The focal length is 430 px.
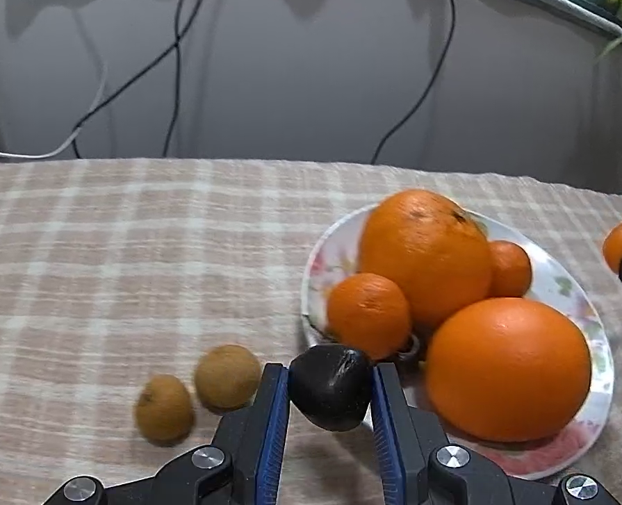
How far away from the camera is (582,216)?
0.37 m

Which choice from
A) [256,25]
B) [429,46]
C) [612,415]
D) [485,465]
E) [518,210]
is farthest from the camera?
[429,46]

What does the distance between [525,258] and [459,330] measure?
88mm

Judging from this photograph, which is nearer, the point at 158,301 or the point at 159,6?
the point at 158,301

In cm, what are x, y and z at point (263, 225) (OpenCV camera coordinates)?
(-3.1, -1.8, 27.6)

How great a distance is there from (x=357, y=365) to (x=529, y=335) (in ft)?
0.27

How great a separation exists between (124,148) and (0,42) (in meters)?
0.21

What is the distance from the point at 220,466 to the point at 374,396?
48 millimetres

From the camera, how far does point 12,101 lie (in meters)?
0.38

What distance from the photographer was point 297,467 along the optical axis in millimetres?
165

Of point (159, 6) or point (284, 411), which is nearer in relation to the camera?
point (284, 411)

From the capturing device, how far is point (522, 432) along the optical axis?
0.485ft

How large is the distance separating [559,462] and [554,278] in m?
0.13

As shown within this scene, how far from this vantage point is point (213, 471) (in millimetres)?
75

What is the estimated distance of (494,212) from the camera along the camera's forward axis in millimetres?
338

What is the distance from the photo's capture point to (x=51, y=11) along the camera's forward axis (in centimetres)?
33.0

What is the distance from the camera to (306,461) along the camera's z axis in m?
0.17

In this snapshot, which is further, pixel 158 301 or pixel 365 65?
pixel 365 65

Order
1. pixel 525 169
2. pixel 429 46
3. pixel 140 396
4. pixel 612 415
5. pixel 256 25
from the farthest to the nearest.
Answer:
pixel 525 169
pixel 429 46
pixel 256 25
pixel 612 415
pixel 140 396

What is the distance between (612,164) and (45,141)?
85.2 centimetres

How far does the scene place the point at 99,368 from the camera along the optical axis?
0.18 metres

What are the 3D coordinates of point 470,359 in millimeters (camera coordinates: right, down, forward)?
(63, 42, 157)

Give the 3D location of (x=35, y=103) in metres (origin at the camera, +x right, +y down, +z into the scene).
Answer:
(-0.315, -0.172, 0.394)
